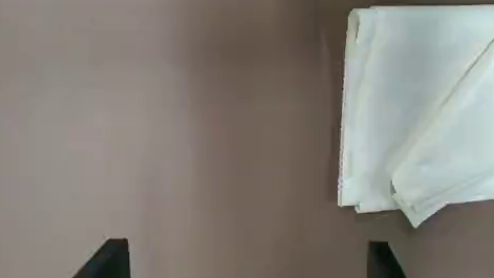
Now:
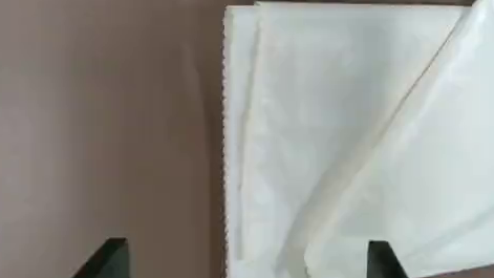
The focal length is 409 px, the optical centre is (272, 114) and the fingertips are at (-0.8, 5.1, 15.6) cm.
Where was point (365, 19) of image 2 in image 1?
[444, 16]
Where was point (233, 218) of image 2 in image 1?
[346, 150]
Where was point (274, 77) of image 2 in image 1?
[380, 58]
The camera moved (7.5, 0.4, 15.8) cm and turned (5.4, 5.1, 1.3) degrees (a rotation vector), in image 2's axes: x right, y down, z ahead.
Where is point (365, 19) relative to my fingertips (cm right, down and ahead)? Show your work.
Same point in image 1: (444, 16)
Lens distortion: small
Without the rotation = (444, 16) rotated by (-5.4, -5.1, -1.3) degrees = (398, 55)
Shift in y = 55 − 19 = 36 px
Pixels from centre = 55 − 114 = -59 px
Depth = (focal length × move down − pixels from centre × move ahead) / shift = (409 × 0.4 − (-59) × 15.8) / 36 = (163.6 − (-932.2)) / 36 = 1095.8 / 36 = 30.4 cm
Right of the camera = (x − centre x) × depth / focal length = (365 − 272) × 30.4 / 409 = 6.9 cm
Down from the camera = (y − centre y) × depth / focal length = (19 − 114) × 30.4 / 409 = -7.1 cm
From the fingertips = (right, down, depth) − fingertips = (6.9, -7.1, 30.4) − (-0.8, 5.1, 15.6) = (7.7, -12.2, 14.8) cm
Between the fingers? no
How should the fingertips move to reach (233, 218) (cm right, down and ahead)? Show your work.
Same point in image 1: (346, 150)
Lens distortion: small
Without the rotation = (346, 150) rotated by (-5.4, -5.1, -1.3) degrees = (311, 187)
Shift in x = 311 − 233 = 78 px
Pixels from centre = 311 − 272 = 39 px
Depth = (focal length × move right − pixels from centre × move ahead) / shift = (409 × 7.5 − 39 × 15.8) / 78 = (3067.5 − 616.2) / 78 = 2451.3 / 78 = 31.4 cm
Right of the camera = (x − centre x) × depth / focal length = (233 − 272) × 31.4 / 409 = -3.0 cm
Down from the camera = (y − centre y) × depth / focal length = (218 − 114) × 31.4 / 409 = 8.0 cm
From the fingertips = (right, down, depth) − fingertips = (-3.0, 8.0, 31.4) − (-0.8, 5.1, 15.6) = (-2.2, 2.9, 15.8) cm
Between the fingers? no
